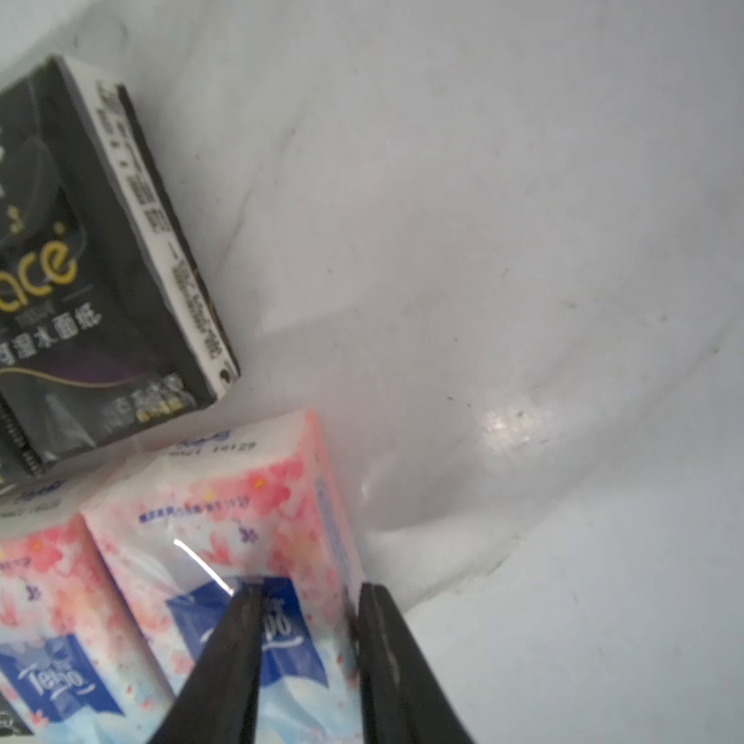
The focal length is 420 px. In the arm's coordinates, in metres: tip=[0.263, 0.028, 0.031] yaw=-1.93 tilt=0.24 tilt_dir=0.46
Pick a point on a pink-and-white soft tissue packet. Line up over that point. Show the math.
Pink-and-white soft tissue packet: pixel (229, 509)
Spot straight below the gripper: (314, 611)
Offset right in the picture ≈ -0.016 m
Offset up in the picture ≈ 0.026 m
Picture right, in the arm's axes = (cos(yaw), sin(yaw)) = (cos(-1.93), sin(-1.93)) = (-0.352, -0.936)
Picture up, in the arm's axes = (-sin(yaw), cos(yaw)) = (0.936, -0.352)
Move = offset right · picture right + offset up · picture up = -0.016 · (-0.352, -0.936) + 0.026 · (0.936, -0.352) = (0.030, 0.006) m
New position = tip + move = (0.263, 0.028) + (0.030, 0.006) = (0.293, 0.034) m
Length of the move = √(0.030² + 0.006²) = 0.031 m
Lined up to begin with (within 0.02 m)? 0.031 ≥ 0.02, so no
